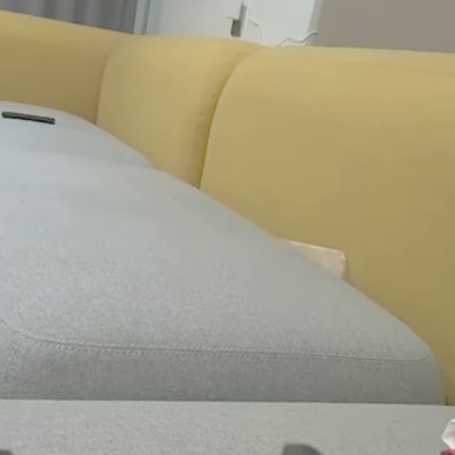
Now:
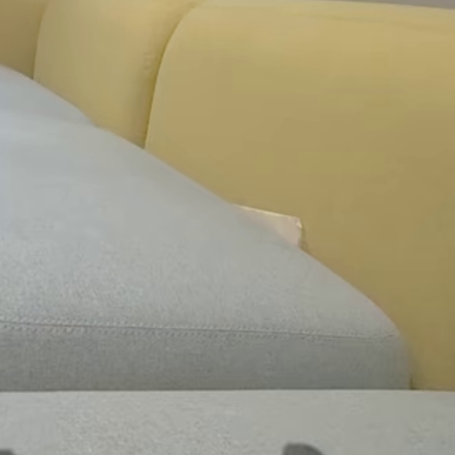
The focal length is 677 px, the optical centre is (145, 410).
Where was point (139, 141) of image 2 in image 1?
[195, 182]
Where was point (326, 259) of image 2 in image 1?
[368, 289]
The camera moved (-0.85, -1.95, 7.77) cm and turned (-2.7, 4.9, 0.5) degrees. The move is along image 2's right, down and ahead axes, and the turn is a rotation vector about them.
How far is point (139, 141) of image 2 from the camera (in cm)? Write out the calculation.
Same point in image 1: (195, 182)
Lens distortion: small
With the camera's turn undone = (195, 182) rotated by (2.7, -4.9, -0.5) degrees = (135, 146)
Disparity in y = 146 - 141 = 5 px, too small to triangulate
Depth ≈ 160.6 cm
